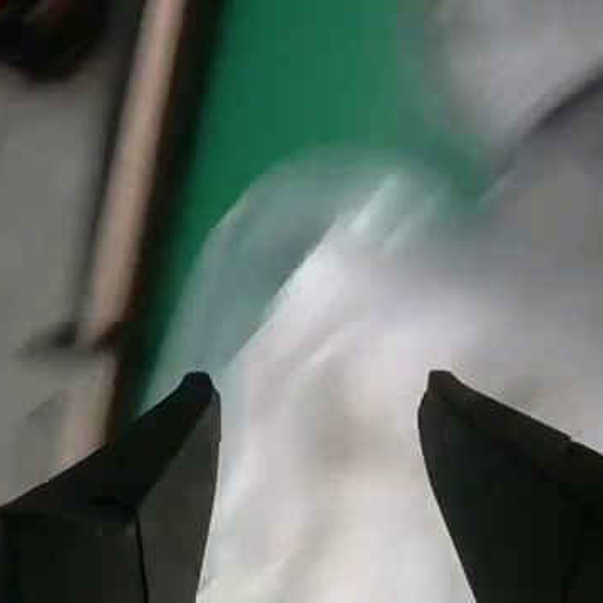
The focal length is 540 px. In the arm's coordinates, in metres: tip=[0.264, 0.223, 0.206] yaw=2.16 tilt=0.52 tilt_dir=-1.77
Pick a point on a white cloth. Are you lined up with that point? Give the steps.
White cloth: pixel (347, 335)
Where the gripper would land: (423, 346)
Offset right in the picture ≈ -0.041 m
Offset up in the picture ≈ 0.006 m
Picture right, in the arm's axes = (cos(yaw), sin(yaw)) = (cos(2.16), sin(2.16)) = (-0.556, 0.831)
Picture up, in the arm's axes = (-sin(yaw), cos(yaw)) = (-0.831, -0.556)
Move = offset right · picture right + offset up · picture up = -0.041 · (-0.556, 0.831) + 0.006 · (-0.831, -0.556) = (0.018, -0.037) m
Target = tip + move = (0.264, 0.223) + (0.018, -0.037) = (0.282, 0.186) m
Distance to move = √(0.018² + (-0.037)²) = 0.041 m
Lined up (within 0.02 m)? 0.041 ≥ 0.02, so no
